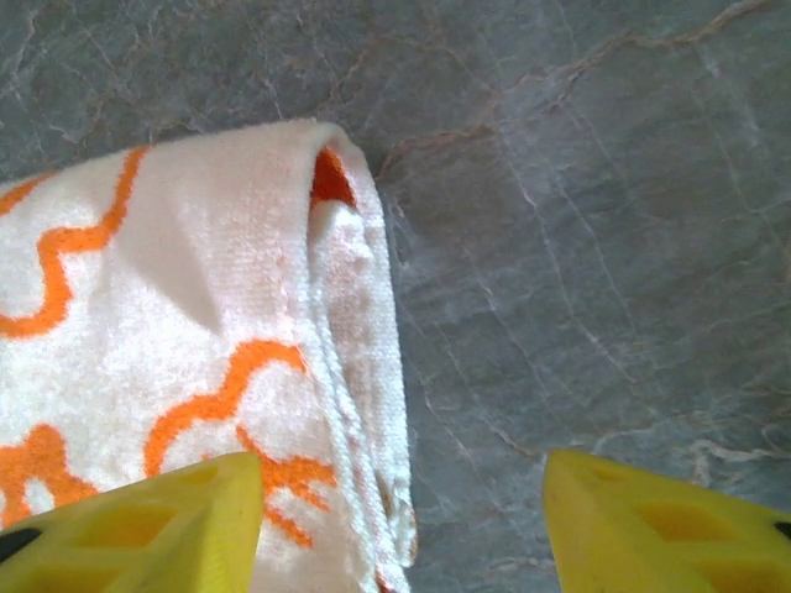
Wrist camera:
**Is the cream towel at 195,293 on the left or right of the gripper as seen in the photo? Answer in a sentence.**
For alignment with the cream towel at 195,293, the direction of travel is left.

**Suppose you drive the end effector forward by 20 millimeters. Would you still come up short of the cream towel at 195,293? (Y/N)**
Y.

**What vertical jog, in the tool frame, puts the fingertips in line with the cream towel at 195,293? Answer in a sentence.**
The up/down move of the end effector in its own frame that lines it up with the cream towel at 195,293 is 22 millimeters up.

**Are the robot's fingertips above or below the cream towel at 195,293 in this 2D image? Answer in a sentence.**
The robot's fingertips appear below the cream towel at 195,293 in the 2D image.

